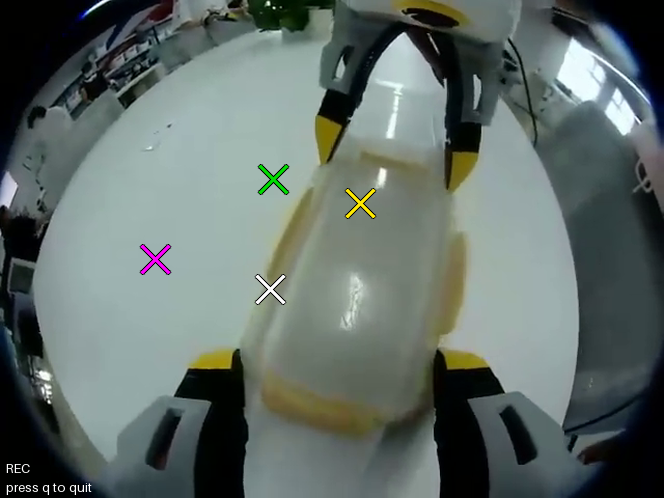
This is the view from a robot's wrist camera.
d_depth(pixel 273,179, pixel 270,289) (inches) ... 1.7
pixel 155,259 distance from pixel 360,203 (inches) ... 7.2
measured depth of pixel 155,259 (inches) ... 5.7
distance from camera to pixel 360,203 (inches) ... 6.1
